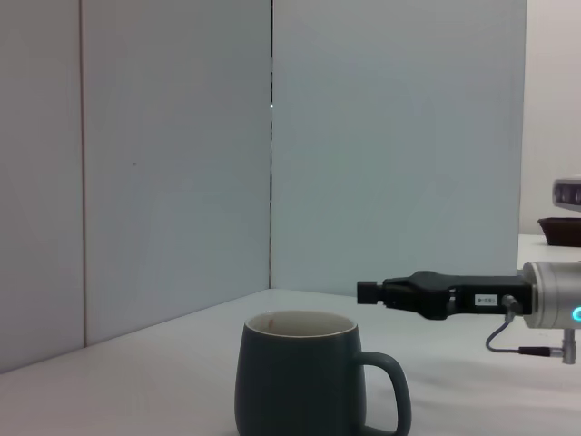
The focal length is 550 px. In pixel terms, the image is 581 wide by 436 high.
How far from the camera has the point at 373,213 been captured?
86.1 centimetres

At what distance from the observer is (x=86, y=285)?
0.617m

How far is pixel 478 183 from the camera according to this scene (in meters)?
0.795

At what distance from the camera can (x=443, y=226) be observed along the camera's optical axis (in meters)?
0.819

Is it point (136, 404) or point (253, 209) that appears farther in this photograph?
point (253, 209)

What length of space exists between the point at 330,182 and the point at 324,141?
0.218ft

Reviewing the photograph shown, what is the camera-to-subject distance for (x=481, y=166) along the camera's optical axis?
79.1 cm

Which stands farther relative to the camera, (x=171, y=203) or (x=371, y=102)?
(x=371, y=102)

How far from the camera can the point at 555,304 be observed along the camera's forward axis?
41.8 centimetres

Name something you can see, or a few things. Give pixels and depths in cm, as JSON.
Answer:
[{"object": "cup", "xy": [300, 381], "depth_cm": 35.3}]

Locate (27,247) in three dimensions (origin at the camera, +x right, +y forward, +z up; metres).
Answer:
(-0.256, 0.556, -0.027)

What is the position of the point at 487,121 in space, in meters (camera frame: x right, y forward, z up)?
(0.285, 0.784, 0.140)

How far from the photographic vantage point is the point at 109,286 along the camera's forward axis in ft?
2.110

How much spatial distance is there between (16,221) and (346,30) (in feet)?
1.833

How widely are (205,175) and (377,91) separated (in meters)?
0.294

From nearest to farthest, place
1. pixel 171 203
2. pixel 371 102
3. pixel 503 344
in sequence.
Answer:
pixel 503 344, pixel 171 203, pixel 371 102

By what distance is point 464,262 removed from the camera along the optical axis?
2.662 ft

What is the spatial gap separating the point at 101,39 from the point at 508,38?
1.748ft
